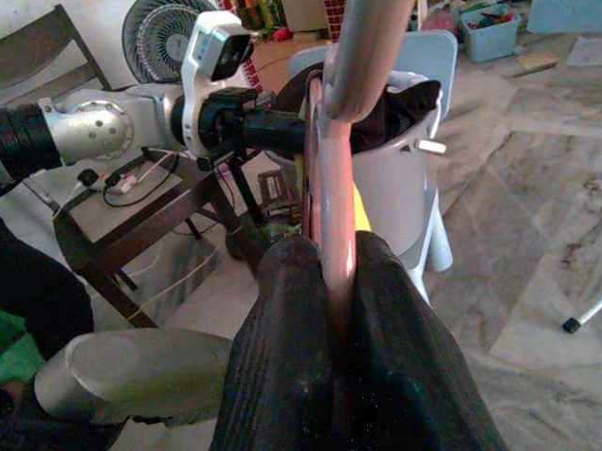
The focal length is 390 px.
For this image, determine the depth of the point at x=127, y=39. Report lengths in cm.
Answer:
about 86.0 centimetres
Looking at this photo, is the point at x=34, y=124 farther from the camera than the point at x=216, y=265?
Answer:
nope
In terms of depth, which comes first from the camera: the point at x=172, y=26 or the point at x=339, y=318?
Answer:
the point at x=339, y=318
